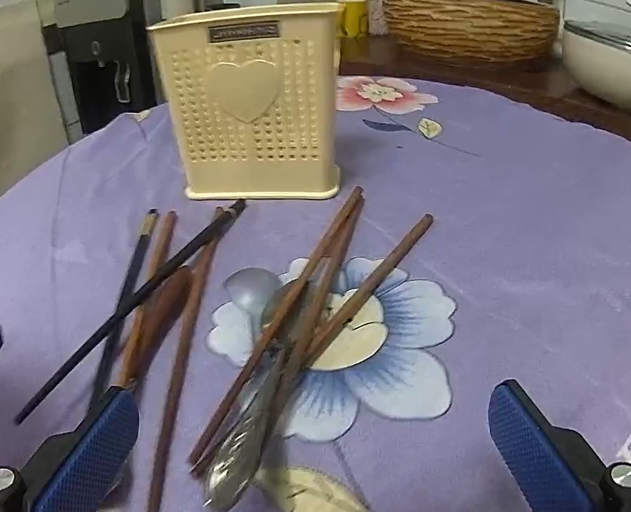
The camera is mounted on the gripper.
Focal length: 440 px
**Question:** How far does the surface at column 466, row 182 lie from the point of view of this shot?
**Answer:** 37.0 cm

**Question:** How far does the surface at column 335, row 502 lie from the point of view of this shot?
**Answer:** 16.1 cm

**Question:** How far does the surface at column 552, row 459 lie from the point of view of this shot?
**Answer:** 7.2 cm

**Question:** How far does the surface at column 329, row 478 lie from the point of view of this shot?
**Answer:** 17.0 cm

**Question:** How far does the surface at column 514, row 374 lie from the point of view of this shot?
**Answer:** 20.3 cm

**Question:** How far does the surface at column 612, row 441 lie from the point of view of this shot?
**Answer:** 15.8 cm

